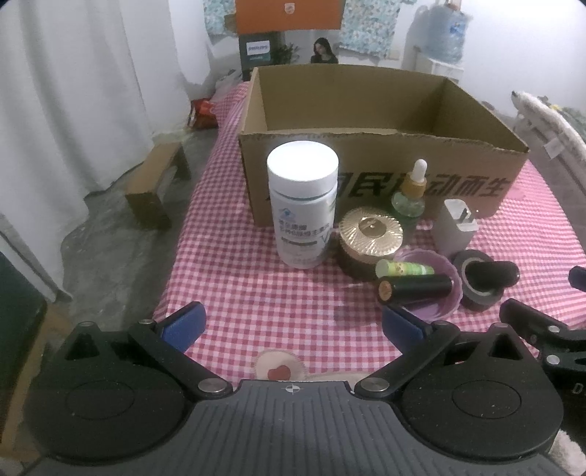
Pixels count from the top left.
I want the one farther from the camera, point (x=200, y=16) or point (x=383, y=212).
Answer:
point (x=200, y=16)
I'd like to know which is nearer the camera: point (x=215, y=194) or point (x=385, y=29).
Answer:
point (x=215, y=194)
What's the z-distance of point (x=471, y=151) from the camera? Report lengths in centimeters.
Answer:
approx. 21.3 cm
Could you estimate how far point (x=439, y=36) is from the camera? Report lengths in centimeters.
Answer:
approx. 119.0 cm
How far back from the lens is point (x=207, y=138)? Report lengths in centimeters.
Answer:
approx. 129.5 cm
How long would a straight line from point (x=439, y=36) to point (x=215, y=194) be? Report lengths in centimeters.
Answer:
approx. 184.4 cm
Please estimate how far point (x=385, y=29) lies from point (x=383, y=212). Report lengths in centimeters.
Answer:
approx. 185.8 cm
